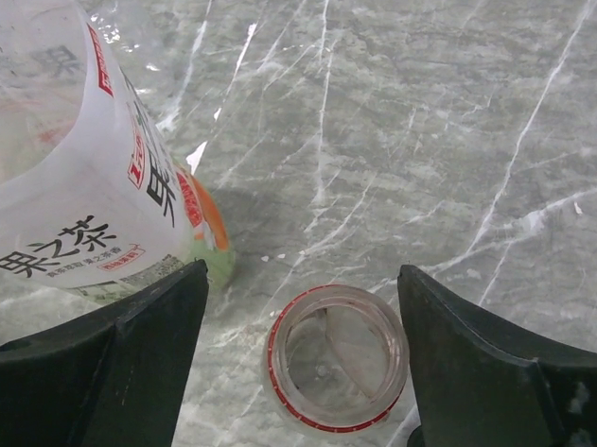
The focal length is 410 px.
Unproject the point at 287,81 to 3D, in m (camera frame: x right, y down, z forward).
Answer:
(-0.008, -0.107, 0.310)

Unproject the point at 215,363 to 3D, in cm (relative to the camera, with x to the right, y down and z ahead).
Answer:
(-5.0, 8.4, 24.9)

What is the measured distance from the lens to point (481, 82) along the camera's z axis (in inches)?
11.65

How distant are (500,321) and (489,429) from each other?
0.090ft

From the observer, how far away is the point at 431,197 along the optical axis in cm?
27.1

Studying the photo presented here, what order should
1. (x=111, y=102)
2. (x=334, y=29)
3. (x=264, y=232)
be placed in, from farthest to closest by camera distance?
(x=334, y=29) → (x=264, y=232) → (x=111, y=102)

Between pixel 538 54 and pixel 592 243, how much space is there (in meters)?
0.149

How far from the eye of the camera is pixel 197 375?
0.247 metres

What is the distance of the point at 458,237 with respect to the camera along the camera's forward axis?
26.0cm

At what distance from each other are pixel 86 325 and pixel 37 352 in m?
0.020

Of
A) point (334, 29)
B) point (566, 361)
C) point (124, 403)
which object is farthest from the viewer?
point (334, 29)

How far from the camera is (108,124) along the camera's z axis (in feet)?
0.383

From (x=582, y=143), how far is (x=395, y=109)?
131mm

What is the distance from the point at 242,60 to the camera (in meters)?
0.319

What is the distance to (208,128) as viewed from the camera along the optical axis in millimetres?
302

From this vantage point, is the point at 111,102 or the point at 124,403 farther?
the point at 111,102

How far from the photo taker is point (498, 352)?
0.230ft

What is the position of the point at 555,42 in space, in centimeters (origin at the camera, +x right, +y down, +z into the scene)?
(19.7, -13.9, 30.2)

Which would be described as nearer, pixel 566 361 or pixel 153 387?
pixel 566 361

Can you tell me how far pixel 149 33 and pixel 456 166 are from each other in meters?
0.264

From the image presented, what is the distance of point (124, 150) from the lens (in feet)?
0.410

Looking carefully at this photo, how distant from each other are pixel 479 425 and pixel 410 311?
5.7 cm

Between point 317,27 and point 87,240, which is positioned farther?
point 317,27
